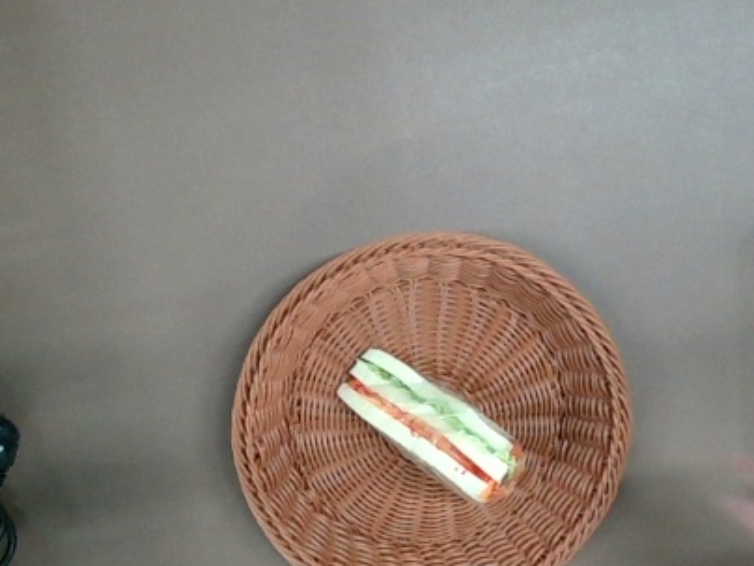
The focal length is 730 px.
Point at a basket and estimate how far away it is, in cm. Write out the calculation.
Location: (465, 307)
Edges: (240, 473), (622, 370)
Apparent span = √((622 - 240)² + (473 - 370)²) = 396 px
Actual span ≈ 29.0 cm
Depth = focal length · actual span / apparent span = 730 · 29.0 / 396 = 53.5 cm
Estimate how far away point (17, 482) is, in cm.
59.2
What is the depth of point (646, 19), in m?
0.530
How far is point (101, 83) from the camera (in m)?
0.532
